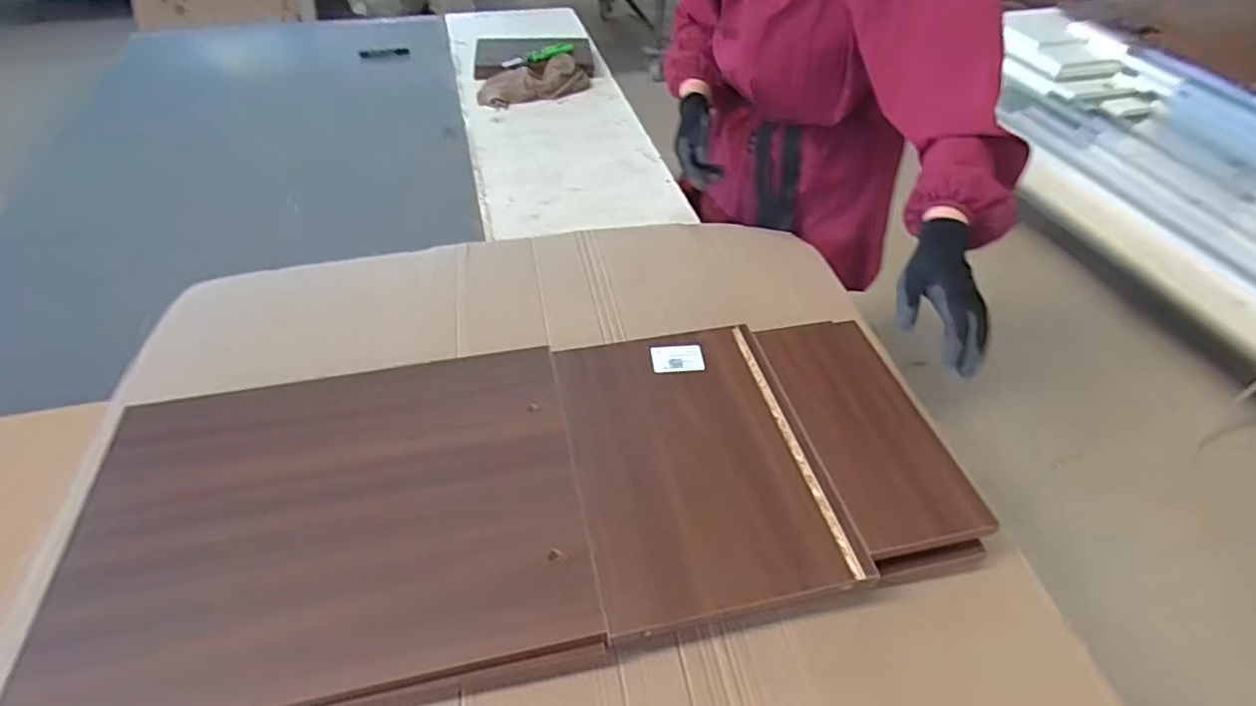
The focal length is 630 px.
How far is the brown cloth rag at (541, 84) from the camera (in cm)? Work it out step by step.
Endpoints: (477, 101), (585, 71)
Actual size ≈ 28.3 cm
Size in the image = √((585 − 477)² + (101 − 71)²) = 112 px
Depth = focal length × actual size ÷ size in the image = 630 × 28.3 ÷ 112 = 159.2 cm
